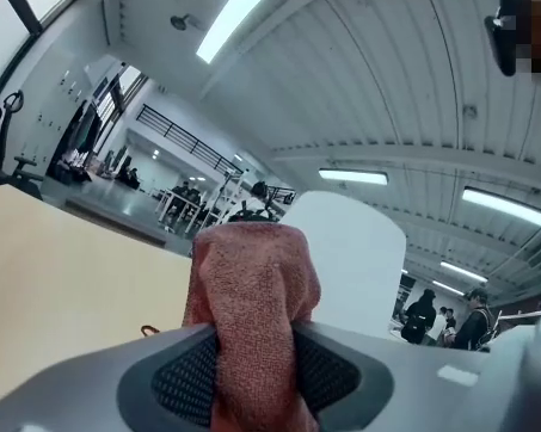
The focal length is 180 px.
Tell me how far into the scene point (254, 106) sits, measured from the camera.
2.81 m.
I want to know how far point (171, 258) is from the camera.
0.78 m.
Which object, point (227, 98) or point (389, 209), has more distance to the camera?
Point (389, 209).
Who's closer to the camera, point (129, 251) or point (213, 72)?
Point (129, 251).
